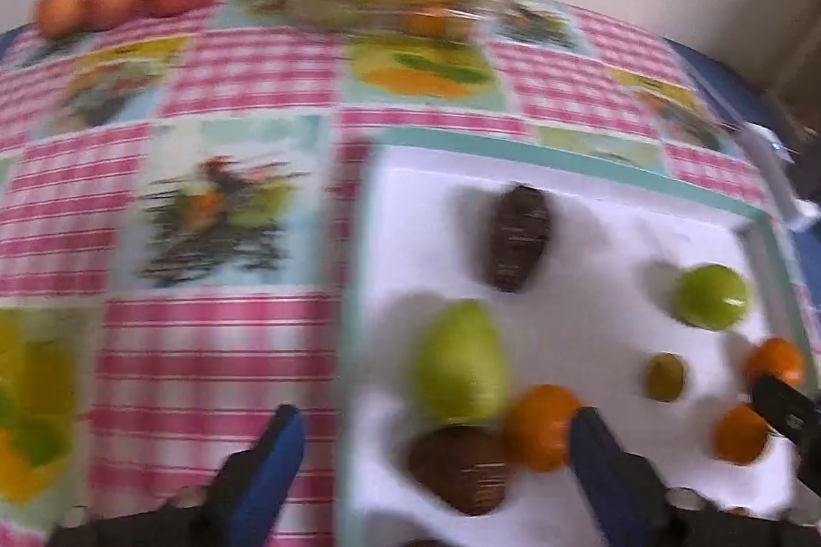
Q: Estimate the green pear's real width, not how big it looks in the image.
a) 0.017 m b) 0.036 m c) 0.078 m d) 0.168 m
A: b
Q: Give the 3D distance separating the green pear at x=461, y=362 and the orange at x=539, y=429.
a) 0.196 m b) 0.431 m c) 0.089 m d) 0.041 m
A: d
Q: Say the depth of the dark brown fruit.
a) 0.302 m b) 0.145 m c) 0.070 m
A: b
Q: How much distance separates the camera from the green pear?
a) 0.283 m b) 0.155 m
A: b
